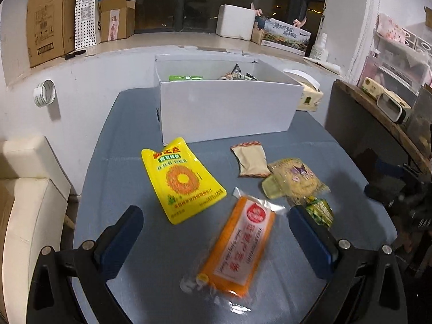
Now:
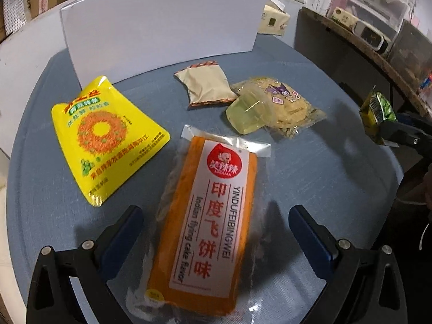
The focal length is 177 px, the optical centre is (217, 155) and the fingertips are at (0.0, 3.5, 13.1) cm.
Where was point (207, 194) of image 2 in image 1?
[244, 229]
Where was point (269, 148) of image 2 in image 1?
[283, 209]
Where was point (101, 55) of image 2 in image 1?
[183, 123]
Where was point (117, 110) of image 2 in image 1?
[192, 167]
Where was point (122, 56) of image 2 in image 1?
[197, 127]
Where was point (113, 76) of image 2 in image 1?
[186, 138]
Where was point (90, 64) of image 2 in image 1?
[173, 126]
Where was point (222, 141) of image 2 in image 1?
[256, 201]
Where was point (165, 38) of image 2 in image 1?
[227, 120]
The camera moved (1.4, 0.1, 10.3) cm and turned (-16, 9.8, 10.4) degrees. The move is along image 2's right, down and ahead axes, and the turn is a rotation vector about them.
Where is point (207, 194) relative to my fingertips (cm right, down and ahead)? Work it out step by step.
In image 1: (244, 229)
Lens distortion: too large to triangulate
Depth by eye ≈ 11.5 cm
Right of the camera = (x − centre x) × depth ÷ focal length = (207 − 217) × 11.5 ÷ 177 = -0.6 cm
Down from the camera = (y − centre y) × depth ÷ focal length = (194 − 155) × 11.5 ÷ 177 = 2.5 cm
From the fingertips = (right, down, depth) − fingertips = (-0.6, 2.5, 11.5) − (0.0, 3.5, 13.1) = (-0.6, -1.0, -1.6) cm
Between the fingers? maybe
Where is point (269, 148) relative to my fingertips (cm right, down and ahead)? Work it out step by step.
In image 1: (283, 209)
Lens distortion: too large to triangulate
Depth by eye ≈ 15.7 cm
Right of the camera ≈ 4.8 cm
Down from the camera ≈ -0.6 cm
From the fingertips = (right, down, depth) − fingertips = (4.8, -0.6, 15.7) − (0.0, 3.5, 13.1) = (4.8, -4.1, 2.6) cm
Between the fingers? no
